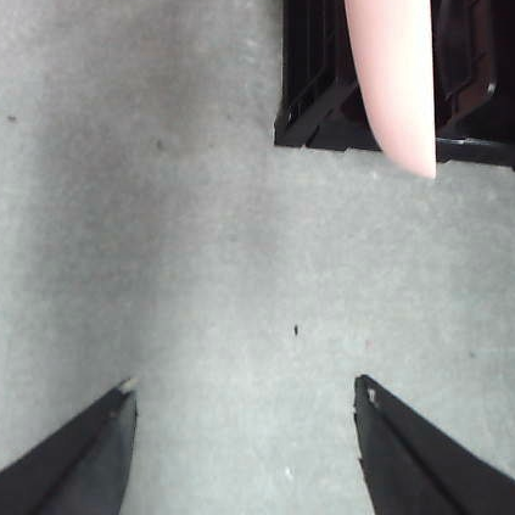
How far above or below the gripper's pointing line is the black rack at (511, 108) in the wrist camera image?
[A] up by 4.0 cm
[B] down by 4.0 cm
A
How much more must the gripper move forward for its fingers to be level with the black rack at (511, 108)?
[A] 53.7 cm
[B] 24.5 cm
B
distance left right from fingers to the black rack at (511, 108)?
[A] left by 16.0 cm
[B] right by 16.0 cm
B
